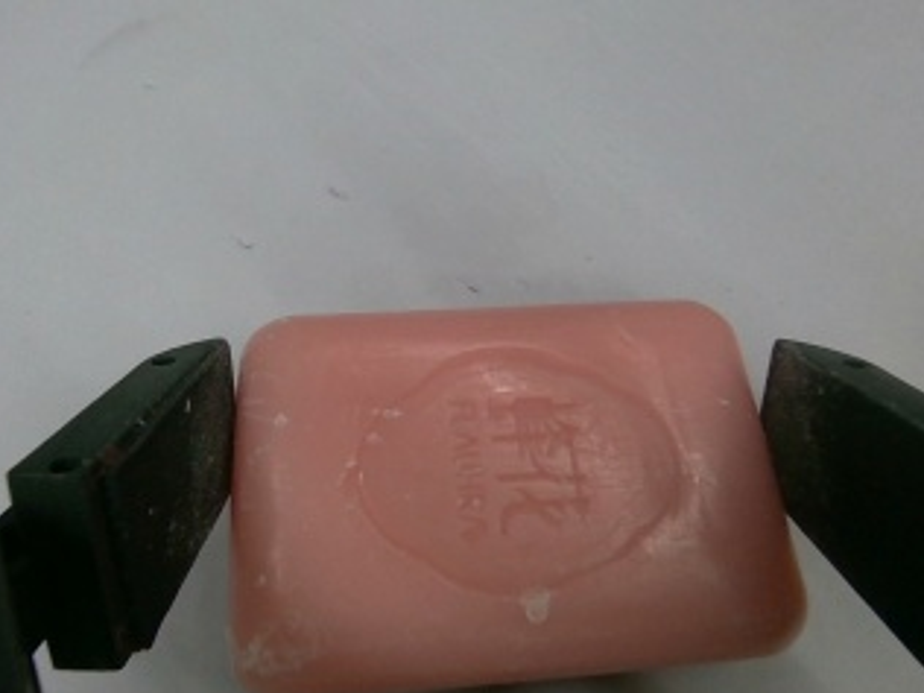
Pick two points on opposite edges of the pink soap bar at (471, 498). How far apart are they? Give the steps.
True span: about 6.9 cm
Endpoints: (235, 510), (772, 483)
Span in pixels = sqrt((772 - 235)^2 + (510 - 483)^2) = 538 px
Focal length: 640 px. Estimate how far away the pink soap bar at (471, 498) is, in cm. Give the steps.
Depth = focal length * true span / span in pixels = 640 * 6.9 / 538 = 8.2 cm
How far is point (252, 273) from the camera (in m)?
0.130
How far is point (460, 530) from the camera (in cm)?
7.7
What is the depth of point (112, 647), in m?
0.065
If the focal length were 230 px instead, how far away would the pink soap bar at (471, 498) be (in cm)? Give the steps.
Depth = focal length * true span / span in pixels = 230 * 6.9 / 538 = 2.9 cm
